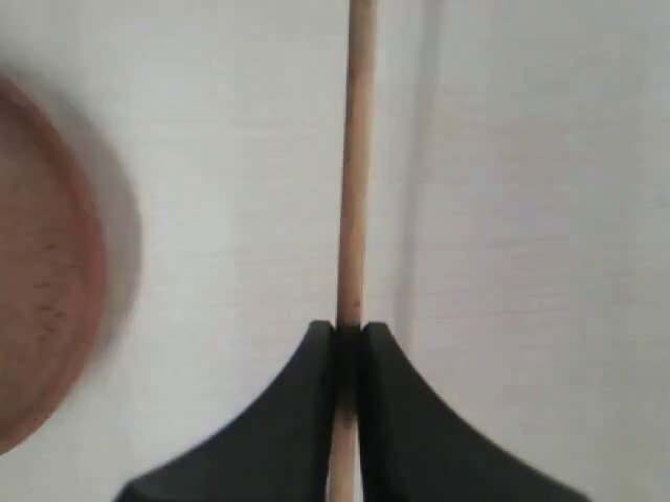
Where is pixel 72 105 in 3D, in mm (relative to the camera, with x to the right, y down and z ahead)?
(-91, -44, 182)

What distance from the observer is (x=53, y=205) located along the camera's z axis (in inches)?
7.03

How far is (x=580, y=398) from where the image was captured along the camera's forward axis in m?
0.200

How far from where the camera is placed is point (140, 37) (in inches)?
7.06

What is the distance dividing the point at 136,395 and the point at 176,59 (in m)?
0.125

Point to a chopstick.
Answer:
[356,156]

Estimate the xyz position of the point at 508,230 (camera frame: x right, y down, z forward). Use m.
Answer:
(0.064, 0.000, 0.190)

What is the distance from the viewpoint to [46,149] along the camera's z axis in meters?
0.175

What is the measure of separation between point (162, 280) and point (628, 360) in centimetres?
17.8

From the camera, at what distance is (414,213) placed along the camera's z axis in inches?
7.42

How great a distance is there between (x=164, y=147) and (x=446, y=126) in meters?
0.101

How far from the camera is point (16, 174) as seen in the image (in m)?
0.177

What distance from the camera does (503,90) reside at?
184 millimetres

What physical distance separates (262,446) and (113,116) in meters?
0.151

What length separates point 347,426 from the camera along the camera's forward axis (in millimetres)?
103
